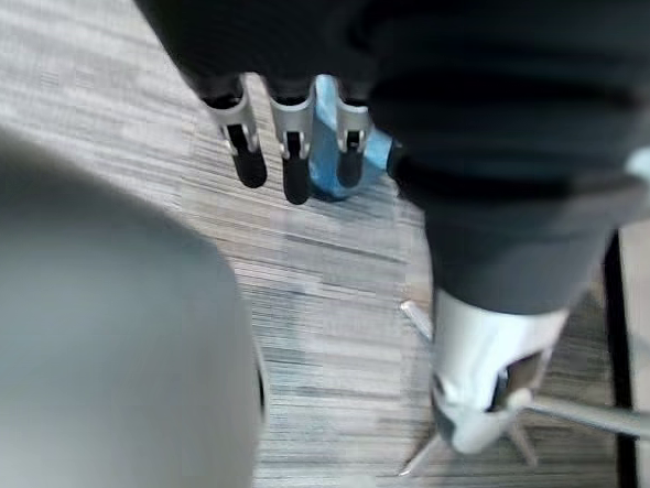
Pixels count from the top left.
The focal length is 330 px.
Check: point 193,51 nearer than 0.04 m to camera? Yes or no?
no
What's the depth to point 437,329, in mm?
approximately 84 mm
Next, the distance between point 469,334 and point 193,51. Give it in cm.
approximately 8.1 cm
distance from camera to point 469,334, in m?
approximately 0.073 m
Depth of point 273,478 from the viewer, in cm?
approximately 53.3 cm
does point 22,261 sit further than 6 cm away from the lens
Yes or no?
yes
